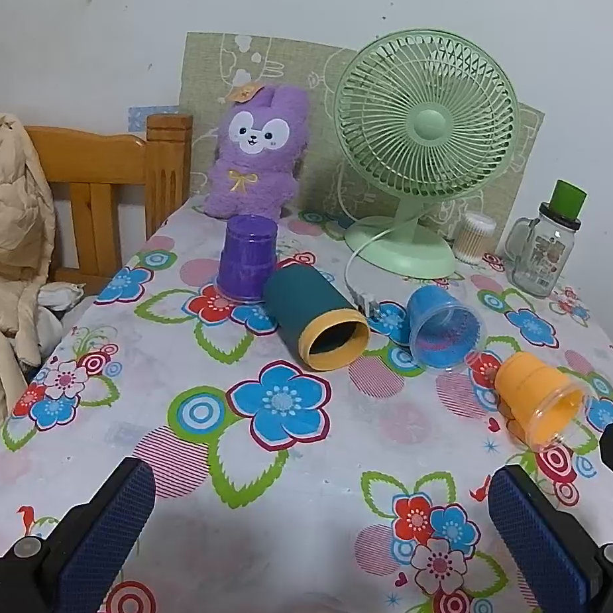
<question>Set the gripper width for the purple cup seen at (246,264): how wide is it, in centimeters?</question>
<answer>Approx. 5.7 centimeters</answer>
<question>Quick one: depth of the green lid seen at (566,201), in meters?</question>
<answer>Approx. 0.502 meters</answer>
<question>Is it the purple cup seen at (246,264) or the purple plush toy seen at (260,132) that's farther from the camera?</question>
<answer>The purple plush toy</answer>
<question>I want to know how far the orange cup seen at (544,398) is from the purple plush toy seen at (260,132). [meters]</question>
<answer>Approx. 0.493 meters</answer>
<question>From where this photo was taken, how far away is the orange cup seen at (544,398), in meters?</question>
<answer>Approx. 0.305 meters</answer>
